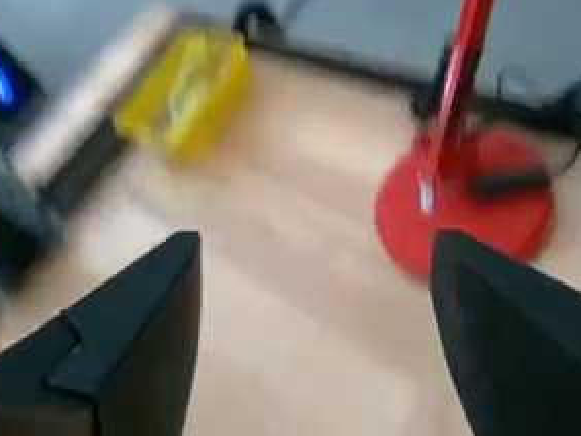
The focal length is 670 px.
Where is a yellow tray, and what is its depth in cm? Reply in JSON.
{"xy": [174, 113], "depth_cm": 80.6}
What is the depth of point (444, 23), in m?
1.954
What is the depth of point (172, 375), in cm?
8.5
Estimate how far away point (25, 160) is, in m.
0.912
